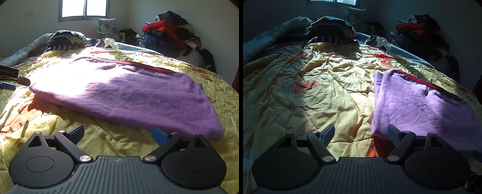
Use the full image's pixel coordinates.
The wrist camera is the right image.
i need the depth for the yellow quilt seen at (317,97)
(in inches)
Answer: 10 in.
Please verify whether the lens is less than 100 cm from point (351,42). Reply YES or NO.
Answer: YES.
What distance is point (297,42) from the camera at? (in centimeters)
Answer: 57 cm.
